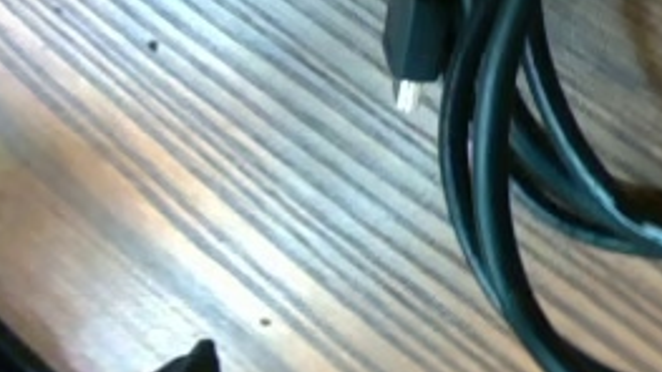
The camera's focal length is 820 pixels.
Operator: If you stretched a string from the spot at pixel (x=86, y=1) straight to the spot at pixel (x=142, y=247), how long would it be, in cm? Roughly is fine.
Robot: 8 cm
Operator: Looking at this photo, would you say the spot at pixel (x=86, y=1) is nearer to the camera than the spot at pixel (x=575, y=322)? (Y/N)
Robot: N
Operator: I'd like the distance from the camera to the spot at pixel (x=129, y=61). Give it in cm. Roughly is fine.
Robot: 27 cm
Operator: Compared with the spot at pixel (x=142, y=247), is the spot at pixel (x=378, y=363) farther from the camera? (Y/N)
Robot: N
Operator: What is the depth value of the spot at pixel (x=325, y=270), in cm? Roughly is fine.
Robot: 25 cm
Operator: Measure how far the spot at pixel (x=129, y=61) and the spot at pixel (x=378, y=363) are from each other. Give it in cm. Roughly is fine.
Robot: 12 cm
Operator: distance the spot at pixel (x=109, y=265) and the spot at pixel (x=575, y=322)
Give it in cm. Roughly is fine.
Robot: 18 cm
